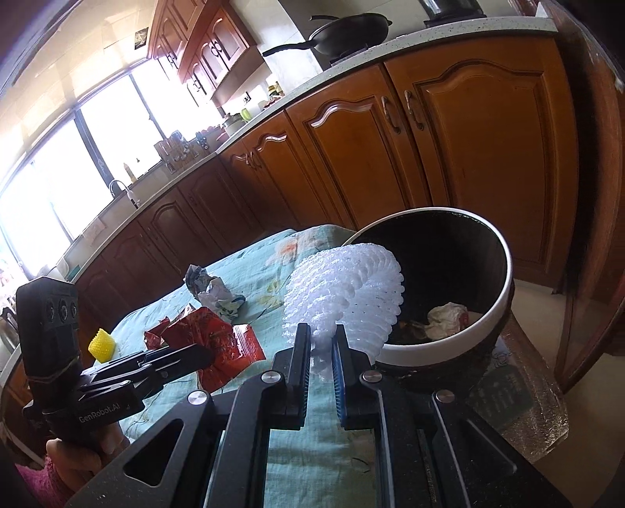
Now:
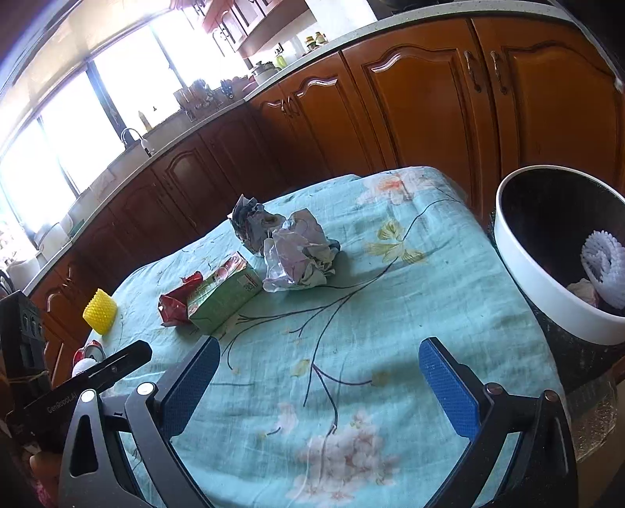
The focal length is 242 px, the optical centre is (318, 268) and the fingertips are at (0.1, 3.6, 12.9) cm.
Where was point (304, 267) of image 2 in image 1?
[216, 314]
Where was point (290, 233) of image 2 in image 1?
[207, 294]
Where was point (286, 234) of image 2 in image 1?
[205, 295]
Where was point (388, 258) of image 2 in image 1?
[266, 305]
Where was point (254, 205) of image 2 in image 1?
[200, 271]
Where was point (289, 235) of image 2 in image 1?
[207, 295]
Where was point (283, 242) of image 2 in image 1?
[203, 299]
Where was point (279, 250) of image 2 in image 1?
[204, 304]
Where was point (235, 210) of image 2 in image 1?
[187, 275]
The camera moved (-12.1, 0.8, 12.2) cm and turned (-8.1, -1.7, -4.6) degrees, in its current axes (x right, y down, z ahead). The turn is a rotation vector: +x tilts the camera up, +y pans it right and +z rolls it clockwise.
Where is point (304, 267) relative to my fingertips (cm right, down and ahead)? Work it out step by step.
Same point in image 1: (216, 314)
Lens distortion: too large to triangulate
Depth ≈ 19.4 cm
Right of the camera = (x − centre x) × depth ÷ focal length = (304 − 318) × 19.4 ÷ 242 = -1.1 cm
Down from the camera = (y − centre y) × depth ÷ focal length = (267 − 268) × 19.4 ÷ 242 = -0.1 cm
From the fingertips = (right, down, depth) − fingertips = (-1.1, -0.1, 19.4) − (0.1, 3.6, 12.9) = (-1.2, -3.7, 6.5) cm
Between the fingers? no
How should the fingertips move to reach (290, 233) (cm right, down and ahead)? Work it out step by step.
Same point in image 1: (207, 294)
Lens distortion: too large to triangulate
Depth ≈ 19.3 cm
Right of the camera = (x − centre x) × depth ÷ focal length = (290 − 318) × 19.3 ÷ 242 = -2.2 cm
Down from the camera = (y − centre y) × depth ÷ focal length = (233 − 268) × 19.3 ÷ 242 = -2.8 cm
From the fingertips = (right, down, depth) − fingertips = (-2.2, -2.8, 19.3) − (0.1, 3.6, 12.9) = (-2.3, -6.4, 6.4) cm
Between the fingers? no
